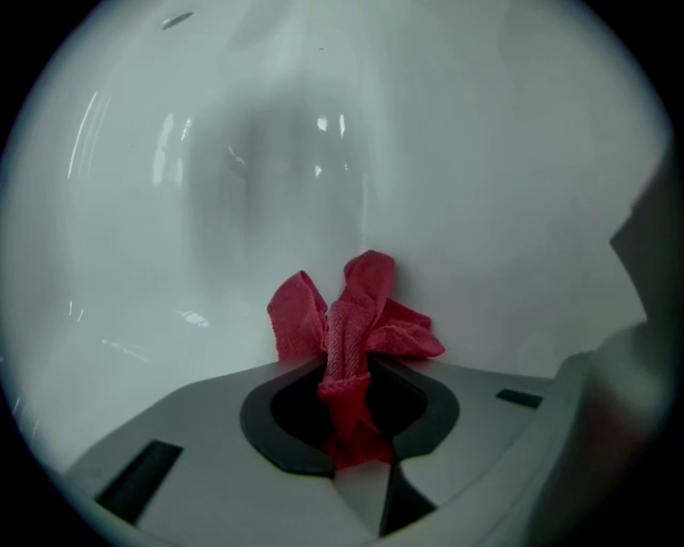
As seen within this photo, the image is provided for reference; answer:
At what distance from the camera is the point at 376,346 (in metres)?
0.09

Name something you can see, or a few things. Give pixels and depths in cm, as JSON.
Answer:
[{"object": "red cloth", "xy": [354, 314], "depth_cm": 9.6}]

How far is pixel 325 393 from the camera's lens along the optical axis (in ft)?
0.24

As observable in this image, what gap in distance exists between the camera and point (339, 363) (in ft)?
0.27

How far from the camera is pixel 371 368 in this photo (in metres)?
0.08

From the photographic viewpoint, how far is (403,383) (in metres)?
0.06

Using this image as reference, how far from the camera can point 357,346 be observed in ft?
0.28

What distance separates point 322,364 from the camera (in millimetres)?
82
